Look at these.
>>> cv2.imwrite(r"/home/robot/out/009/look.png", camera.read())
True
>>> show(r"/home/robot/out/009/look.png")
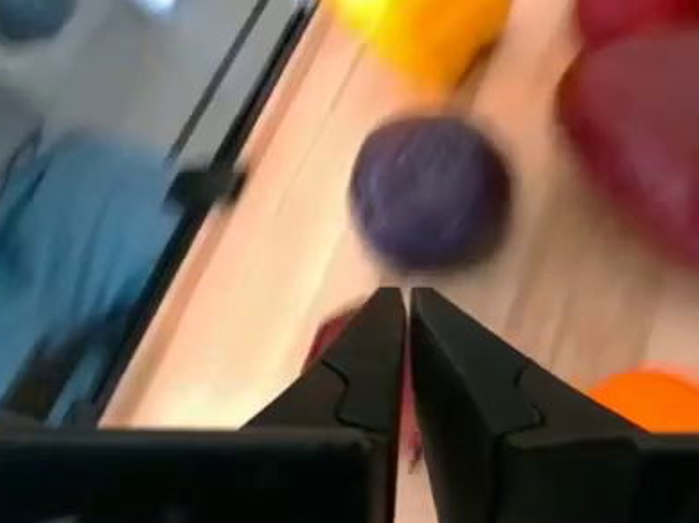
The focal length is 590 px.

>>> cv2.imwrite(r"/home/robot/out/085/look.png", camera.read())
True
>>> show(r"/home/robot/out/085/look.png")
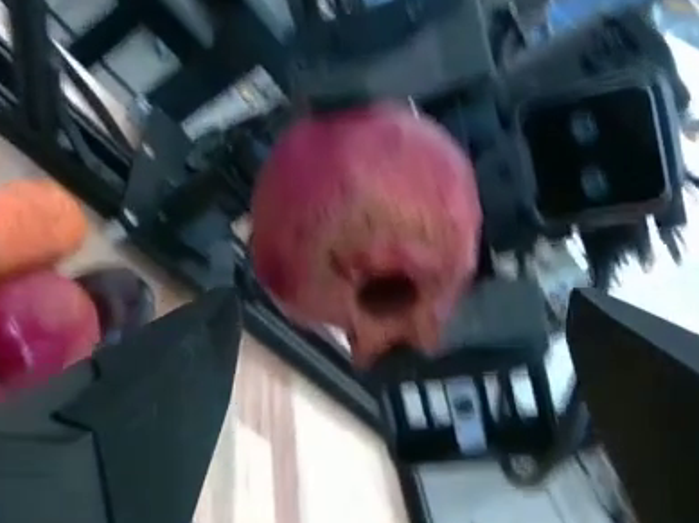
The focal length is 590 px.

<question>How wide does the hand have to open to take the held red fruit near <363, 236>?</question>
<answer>4.2 cm</answer>
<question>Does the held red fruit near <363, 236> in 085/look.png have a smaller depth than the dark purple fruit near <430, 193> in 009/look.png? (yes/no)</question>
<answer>yes</answer>
